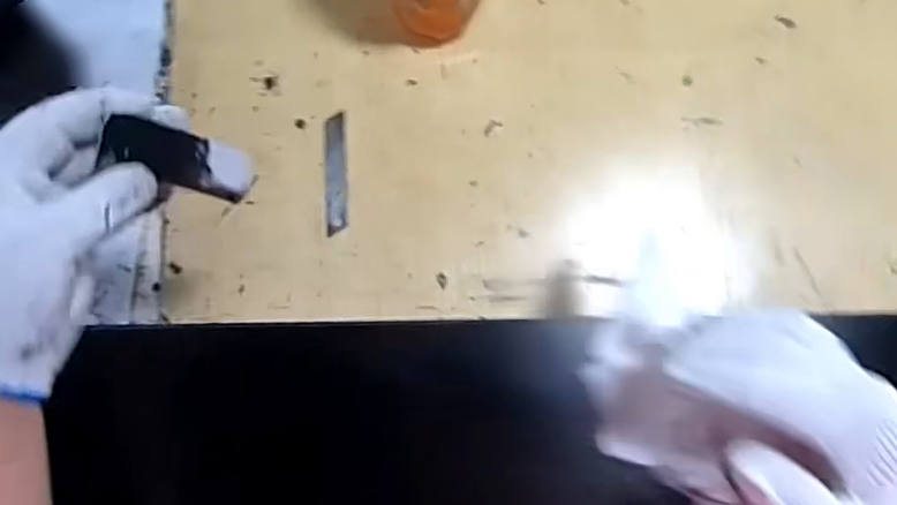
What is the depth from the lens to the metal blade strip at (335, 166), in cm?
55.4
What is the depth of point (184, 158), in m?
0.323
